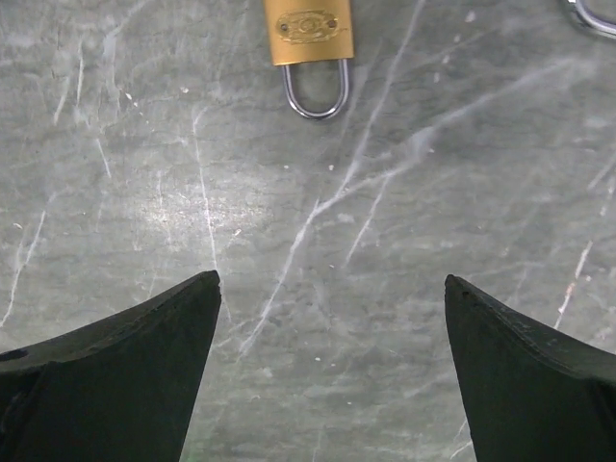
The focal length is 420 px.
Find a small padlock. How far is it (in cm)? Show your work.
Location: (308, 23)
Edges: (272, 61), (354, 55)
Span in the image = √((354 − 272)² + (61 − 55)²) = 82 px
Real span ≈ 3.6 cm
Depth = focal length × real span ÷ span in the image = 420 × 3.6 ÷ 82 = 18.4 cm
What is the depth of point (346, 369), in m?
0.271
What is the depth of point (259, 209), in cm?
22.2
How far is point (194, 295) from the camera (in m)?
0.124
